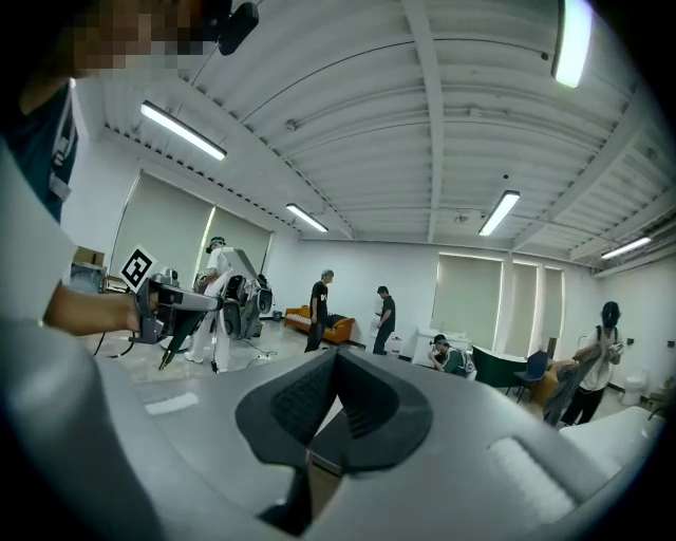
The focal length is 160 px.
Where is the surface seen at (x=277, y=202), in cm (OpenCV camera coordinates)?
(-133.9, -152.1, 326.9)

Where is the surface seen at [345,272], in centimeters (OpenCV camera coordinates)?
(22.3, 3.6, 426.3)

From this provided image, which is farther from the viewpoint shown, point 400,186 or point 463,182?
point 400,186

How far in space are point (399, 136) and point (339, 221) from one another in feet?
7.397

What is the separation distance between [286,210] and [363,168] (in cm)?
241.4

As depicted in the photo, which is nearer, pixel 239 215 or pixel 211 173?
pixel 211 173

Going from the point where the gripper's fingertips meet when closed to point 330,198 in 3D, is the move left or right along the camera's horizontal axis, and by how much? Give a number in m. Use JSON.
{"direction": "left", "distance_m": 0.131}

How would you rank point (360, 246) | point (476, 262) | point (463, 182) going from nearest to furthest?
point (463, 182) < point (476, 262) < point (360, 246)

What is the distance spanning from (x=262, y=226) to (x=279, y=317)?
2671mm

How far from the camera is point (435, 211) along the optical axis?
211.6 centimetres

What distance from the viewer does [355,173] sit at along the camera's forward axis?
6.595 feet

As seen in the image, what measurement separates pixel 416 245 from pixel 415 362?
2603 millimetres

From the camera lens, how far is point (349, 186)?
232.8cm

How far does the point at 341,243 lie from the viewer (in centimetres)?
449.4

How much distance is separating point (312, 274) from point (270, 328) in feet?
6.226

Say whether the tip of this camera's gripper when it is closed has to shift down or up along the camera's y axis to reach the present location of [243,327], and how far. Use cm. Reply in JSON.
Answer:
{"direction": "down", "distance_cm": 99.3}

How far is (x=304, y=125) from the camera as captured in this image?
132.0 centimetres

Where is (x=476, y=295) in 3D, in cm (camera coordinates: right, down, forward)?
(304.1, 53.7, 282.1)

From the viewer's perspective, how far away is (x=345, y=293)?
4141 mm

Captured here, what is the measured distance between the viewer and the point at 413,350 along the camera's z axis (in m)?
3.164

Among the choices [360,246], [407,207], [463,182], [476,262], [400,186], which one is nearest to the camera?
[463,182]

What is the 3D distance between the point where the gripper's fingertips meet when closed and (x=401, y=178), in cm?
236.4

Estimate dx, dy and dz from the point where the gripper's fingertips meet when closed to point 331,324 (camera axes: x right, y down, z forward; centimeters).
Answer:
(-14.9, 125.9, 364.2)

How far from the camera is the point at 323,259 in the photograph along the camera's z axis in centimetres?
464.1

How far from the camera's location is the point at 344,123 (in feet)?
4.074

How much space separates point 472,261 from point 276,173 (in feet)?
13.849

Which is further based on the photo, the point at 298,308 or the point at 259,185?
the point at 298,308
